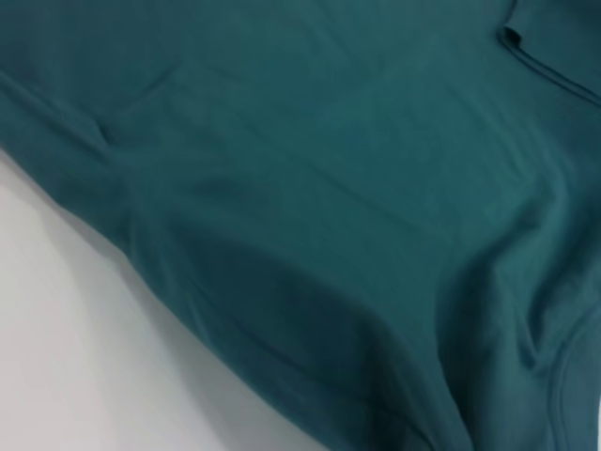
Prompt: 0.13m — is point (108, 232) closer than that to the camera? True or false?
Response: false

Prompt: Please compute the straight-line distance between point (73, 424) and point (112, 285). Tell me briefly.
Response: 0.061m or so.

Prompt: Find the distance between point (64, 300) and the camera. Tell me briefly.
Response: It's 0.251m away.

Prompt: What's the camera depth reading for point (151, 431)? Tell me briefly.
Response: Around 0.236m.

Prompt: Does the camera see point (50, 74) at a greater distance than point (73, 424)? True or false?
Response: true

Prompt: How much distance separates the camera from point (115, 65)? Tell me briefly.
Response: It's about 0.302m away.

